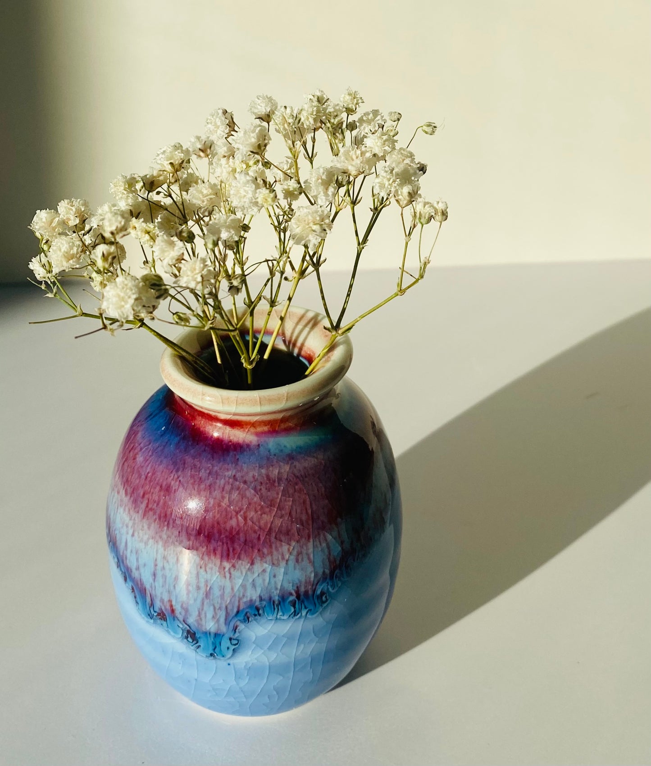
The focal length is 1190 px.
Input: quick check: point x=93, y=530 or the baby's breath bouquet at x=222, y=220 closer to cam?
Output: the baby's breath bouquet at x=222, y=220
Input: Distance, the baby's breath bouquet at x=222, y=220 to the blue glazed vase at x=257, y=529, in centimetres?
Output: 7.1 cm
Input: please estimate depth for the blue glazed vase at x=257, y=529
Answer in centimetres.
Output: 26.8 cm
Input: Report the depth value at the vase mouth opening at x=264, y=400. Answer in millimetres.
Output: 261 mm
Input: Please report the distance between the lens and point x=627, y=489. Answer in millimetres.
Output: 399 mm
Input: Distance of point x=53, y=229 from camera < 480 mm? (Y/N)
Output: Y
